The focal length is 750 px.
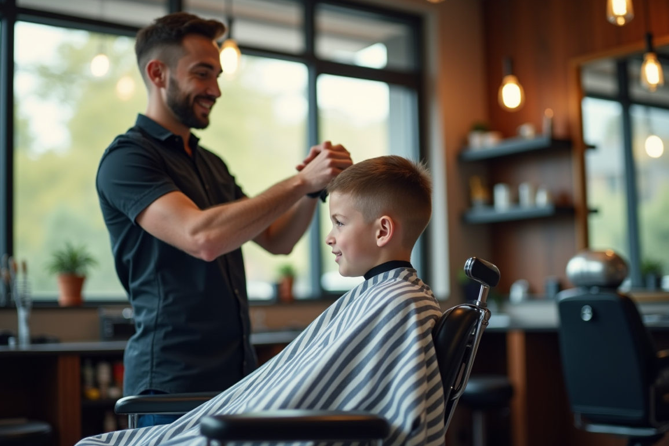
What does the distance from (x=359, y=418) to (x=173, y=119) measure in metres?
1.13

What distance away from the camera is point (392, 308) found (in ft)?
4.58

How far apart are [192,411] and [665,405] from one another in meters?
2.39

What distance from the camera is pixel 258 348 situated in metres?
3.40

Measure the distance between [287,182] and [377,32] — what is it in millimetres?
3897

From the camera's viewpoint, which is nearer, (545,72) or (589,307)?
(589,307)

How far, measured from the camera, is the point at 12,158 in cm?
384

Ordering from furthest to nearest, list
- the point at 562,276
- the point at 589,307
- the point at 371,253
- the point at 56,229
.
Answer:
the point at 562,276 > the point at 56,229 > the point at 589,307 > the point at 371,253

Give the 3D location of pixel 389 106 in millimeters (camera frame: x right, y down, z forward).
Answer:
(406, -861, 5528)

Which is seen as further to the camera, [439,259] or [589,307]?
[439,259]

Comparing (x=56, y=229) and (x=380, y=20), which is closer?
(x=56, y=229)

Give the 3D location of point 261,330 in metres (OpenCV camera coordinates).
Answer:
(-0.42, 0.62, 4.31)

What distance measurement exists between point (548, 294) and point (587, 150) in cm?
99

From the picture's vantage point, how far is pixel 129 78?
430 centimetres

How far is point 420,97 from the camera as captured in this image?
5.59 metres

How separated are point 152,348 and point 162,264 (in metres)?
0.20

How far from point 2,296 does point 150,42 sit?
206 cm

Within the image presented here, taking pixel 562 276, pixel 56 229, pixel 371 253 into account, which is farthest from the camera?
pixel 562 276

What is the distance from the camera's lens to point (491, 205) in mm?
5438

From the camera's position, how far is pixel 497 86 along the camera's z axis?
18.5 feet

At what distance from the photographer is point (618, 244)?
4735 millimetres

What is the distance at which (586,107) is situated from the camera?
4990 mm

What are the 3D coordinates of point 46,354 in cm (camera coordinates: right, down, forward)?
(-113, 51, 291)
